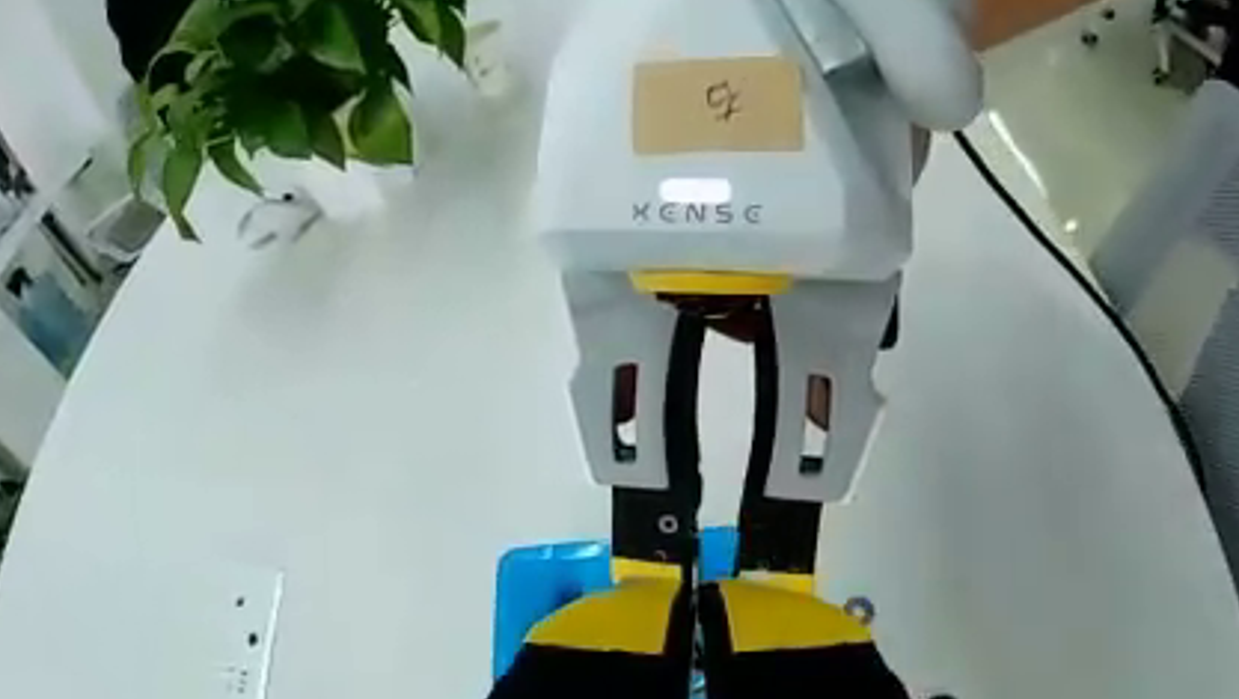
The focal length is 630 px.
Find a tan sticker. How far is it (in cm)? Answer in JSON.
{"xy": [729, 102], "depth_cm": 8.8}
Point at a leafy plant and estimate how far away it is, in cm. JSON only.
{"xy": [280, 63], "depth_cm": 39.6}
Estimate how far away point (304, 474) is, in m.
0.385
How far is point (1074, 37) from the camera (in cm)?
194.5
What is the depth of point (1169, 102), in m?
1.598
